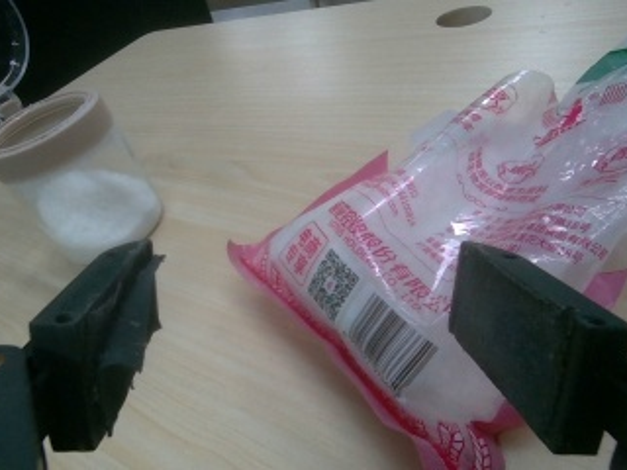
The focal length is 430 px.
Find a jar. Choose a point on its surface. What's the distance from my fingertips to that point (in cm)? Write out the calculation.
Where the fingertips would meet: pixel (297, 259), depth ≈ 11.2 cm
Jar: pixel (55, 151), depth ≈ 23.6 cm
Forward = object depth - fingertip depth = 23.6 - 11.2 = 12.4 cm
Right of the fingertips ≈ -12.4 cm
Down from the fingertips ≈ -5.3 cm
Distance = √(forward² + right² + down²) = √(12.4² + (-12.4)² + (-5.3)²) = 18.3 cm
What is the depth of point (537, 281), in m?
0.076
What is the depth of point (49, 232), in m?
0.277
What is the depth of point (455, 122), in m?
0.186
